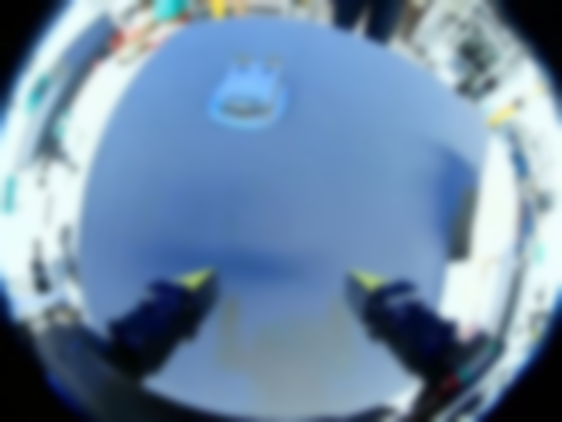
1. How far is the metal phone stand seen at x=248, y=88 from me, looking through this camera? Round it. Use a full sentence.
The depth of the metal phone stand seen at x=248, y=88 is 16 centimetres.
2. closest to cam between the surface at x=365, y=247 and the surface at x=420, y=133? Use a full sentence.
The surface at x=365, y=247 and the surface at x=420, y=133 differ in depth, and the closer of them is the surface at x=365, y=247.
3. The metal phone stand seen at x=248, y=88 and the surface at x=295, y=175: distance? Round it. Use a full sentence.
The distance separating the metal phone stand seen at x=248, y=88 and the surface at x=295, y=175 is roughly 10 centimetres.
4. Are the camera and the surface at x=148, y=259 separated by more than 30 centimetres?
No.
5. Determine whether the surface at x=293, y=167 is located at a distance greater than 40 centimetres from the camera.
No.
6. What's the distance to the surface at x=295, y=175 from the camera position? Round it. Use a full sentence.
The surface at x=295, y=175 is at a depth of 17 centimetres.
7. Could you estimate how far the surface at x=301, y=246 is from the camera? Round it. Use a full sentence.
Measured from the camera, the surface at x=301, y=246 is 16 centimetres away.
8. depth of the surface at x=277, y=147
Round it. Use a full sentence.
By my estimate, the surface at x=277, y=147 is 17 centimetres from the camera.
